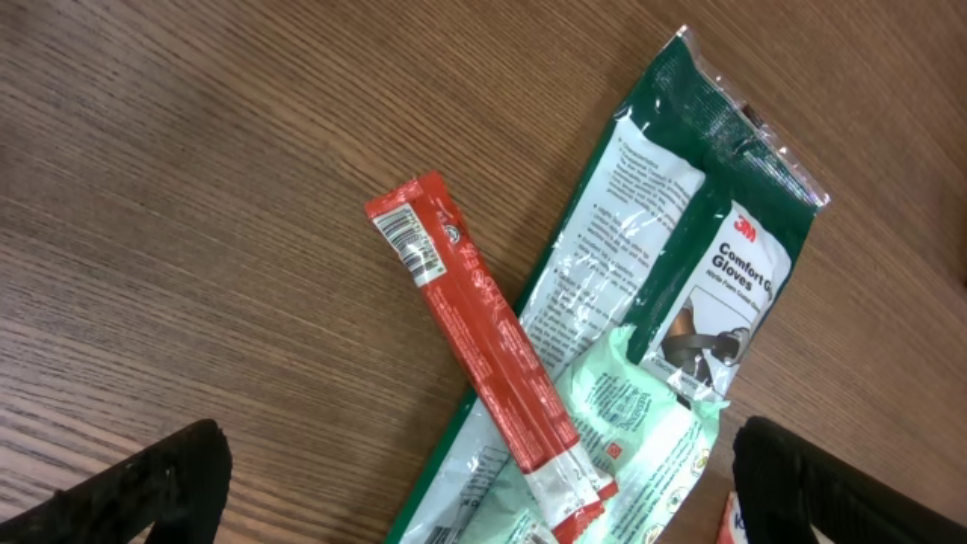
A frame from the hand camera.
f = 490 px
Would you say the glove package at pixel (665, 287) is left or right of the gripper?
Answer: right
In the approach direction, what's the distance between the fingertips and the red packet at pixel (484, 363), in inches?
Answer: 3.3 in
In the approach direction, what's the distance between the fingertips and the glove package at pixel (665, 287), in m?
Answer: 0.134 m
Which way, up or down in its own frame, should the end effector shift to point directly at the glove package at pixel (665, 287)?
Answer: down
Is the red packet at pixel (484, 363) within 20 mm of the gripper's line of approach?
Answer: no
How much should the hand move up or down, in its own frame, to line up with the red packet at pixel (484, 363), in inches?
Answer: 1.7 in down
